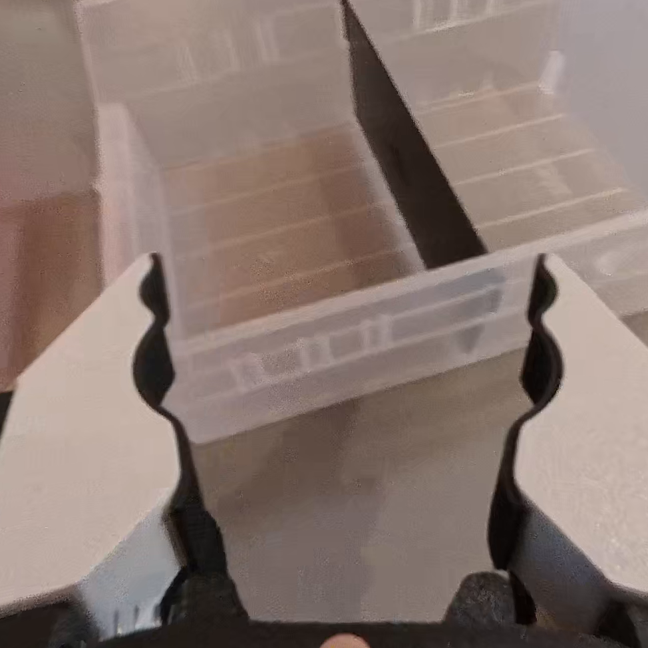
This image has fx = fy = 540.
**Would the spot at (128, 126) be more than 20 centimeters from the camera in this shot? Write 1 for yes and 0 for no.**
1

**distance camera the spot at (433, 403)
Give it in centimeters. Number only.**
24.7

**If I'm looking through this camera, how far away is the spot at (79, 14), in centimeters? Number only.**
26.7

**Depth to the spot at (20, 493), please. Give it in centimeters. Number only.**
7.5

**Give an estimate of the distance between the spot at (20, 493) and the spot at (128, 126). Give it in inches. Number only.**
10.8

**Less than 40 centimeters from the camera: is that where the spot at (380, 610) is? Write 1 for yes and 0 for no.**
1

